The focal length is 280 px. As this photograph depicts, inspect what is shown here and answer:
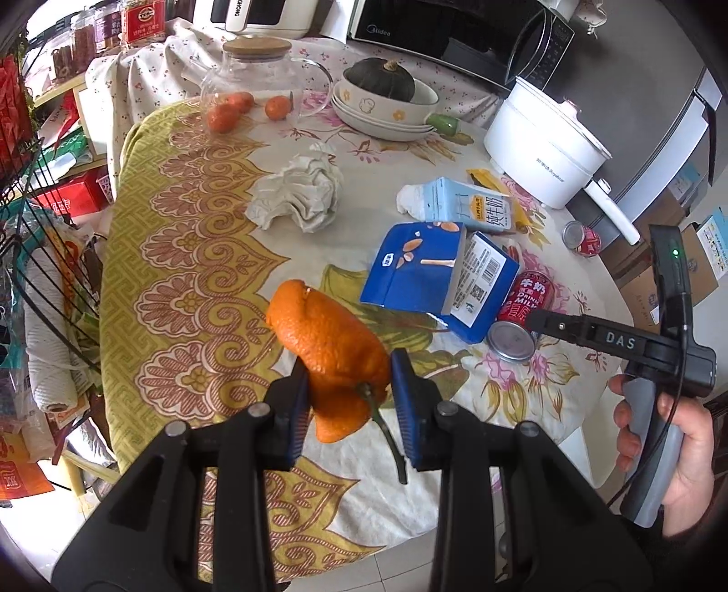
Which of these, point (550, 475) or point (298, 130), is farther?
point (298, 130)

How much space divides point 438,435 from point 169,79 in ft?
1.823

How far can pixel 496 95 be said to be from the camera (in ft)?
1.562

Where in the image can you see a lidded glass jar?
(259, 77)

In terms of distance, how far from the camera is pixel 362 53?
0.373 metres

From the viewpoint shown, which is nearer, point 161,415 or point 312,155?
point 161,415

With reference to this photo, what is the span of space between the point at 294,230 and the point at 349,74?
260 millimetres

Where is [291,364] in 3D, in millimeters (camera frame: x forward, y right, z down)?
(188, -42, 55)

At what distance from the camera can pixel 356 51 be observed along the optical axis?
0.369m

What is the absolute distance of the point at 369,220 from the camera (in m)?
0.278

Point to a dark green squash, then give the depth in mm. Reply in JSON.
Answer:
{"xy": [380, 77], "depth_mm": 296}

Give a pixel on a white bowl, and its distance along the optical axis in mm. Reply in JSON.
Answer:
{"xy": [387, 103], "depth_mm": 305}

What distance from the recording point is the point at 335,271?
9.34 inches

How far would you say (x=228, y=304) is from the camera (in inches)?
7.76

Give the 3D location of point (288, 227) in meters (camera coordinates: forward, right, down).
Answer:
(0.248, -0.058, -0.054)

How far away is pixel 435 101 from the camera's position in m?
0.336

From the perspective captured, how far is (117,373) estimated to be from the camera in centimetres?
14.2

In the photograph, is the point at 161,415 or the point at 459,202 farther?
the point at 459,202

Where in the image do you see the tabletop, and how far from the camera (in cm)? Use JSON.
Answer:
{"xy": [191, 254], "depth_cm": 20.9}

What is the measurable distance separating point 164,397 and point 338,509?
0.140m

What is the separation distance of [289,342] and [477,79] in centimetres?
64.6
